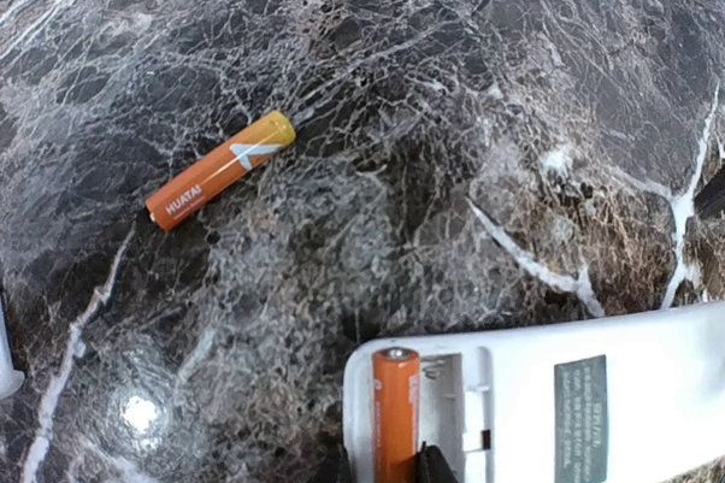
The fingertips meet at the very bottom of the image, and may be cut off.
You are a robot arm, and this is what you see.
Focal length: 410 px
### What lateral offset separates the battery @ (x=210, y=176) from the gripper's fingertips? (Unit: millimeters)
44 mm to the left, more or less.

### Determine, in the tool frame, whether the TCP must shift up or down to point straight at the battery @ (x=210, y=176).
It's up.

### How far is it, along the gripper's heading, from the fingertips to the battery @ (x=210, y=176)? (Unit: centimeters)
3.3 cm more.

